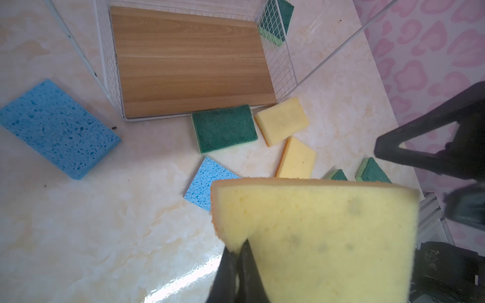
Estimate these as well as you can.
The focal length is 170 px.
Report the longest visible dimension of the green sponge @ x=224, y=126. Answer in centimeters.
Approximately 11.3 centimeters.
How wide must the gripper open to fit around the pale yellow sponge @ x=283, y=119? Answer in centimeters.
Approximately 6.9 centimeters.
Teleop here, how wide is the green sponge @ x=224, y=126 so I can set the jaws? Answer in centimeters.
Approximately 6.8 centimeters.
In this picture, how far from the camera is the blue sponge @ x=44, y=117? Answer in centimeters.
Approximately 22.8 centimeters.
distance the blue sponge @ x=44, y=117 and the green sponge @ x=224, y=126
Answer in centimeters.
Approximately 25.1 centimeters.
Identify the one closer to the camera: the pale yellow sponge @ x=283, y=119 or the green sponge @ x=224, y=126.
The green sponge.
